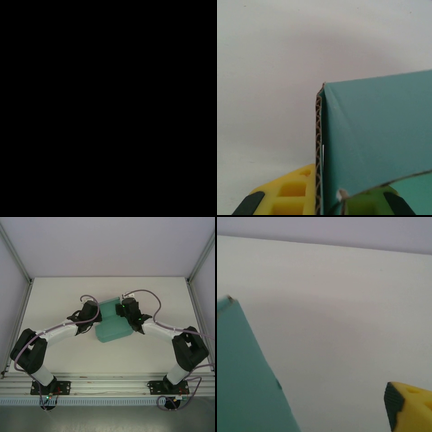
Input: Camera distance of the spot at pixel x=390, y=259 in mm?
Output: Roughly 389 millimeters.
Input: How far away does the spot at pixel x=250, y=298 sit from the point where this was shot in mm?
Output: Approximately 321 millimeters.
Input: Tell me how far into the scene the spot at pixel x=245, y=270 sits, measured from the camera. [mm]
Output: I'd estimate 362 millimeters.
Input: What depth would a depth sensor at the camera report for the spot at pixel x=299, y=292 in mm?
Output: Close to 332 millimeters.
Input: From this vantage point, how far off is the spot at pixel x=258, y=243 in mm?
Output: About 414 millimeters.
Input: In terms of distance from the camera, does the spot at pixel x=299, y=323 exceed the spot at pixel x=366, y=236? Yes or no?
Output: no
